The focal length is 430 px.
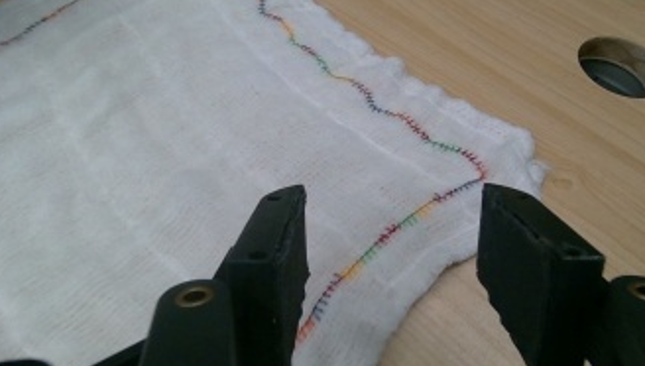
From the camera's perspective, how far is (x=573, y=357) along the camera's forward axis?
0.224 ft

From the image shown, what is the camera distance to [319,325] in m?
0.16

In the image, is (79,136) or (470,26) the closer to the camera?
(79,136)

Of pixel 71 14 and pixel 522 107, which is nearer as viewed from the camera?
pixel 522 107

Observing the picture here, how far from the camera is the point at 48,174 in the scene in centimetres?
19.2

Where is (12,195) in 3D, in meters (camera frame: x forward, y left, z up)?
(0.186, 0.127, -0.005)

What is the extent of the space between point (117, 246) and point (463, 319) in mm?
136

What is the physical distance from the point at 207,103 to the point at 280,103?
1.39 inches

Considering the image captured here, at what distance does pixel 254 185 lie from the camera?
0.619 ft

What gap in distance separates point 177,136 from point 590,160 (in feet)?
0.64

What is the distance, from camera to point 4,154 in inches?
7.81

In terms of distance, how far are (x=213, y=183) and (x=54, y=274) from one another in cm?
6.7

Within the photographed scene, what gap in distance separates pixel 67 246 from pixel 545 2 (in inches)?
11.47

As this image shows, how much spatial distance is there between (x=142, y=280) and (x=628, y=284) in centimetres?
15.6

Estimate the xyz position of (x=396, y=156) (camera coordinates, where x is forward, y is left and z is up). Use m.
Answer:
(0.197, -0.035, 0.012)

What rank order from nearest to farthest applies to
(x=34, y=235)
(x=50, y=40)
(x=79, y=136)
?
(x=34, y=235), (x=79, y=136), (x=50, y=40)

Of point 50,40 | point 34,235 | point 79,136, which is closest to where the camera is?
point 34,235

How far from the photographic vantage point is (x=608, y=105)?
0.703 feet

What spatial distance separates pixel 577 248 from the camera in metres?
0.07

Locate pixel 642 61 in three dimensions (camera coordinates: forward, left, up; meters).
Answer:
(0.241, -0.192, 0.073)

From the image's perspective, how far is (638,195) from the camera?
18.4 centimetres

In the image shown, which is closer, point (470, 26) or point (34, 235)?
point (34, 235)

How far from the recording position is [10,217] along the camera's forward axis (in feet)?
0.59
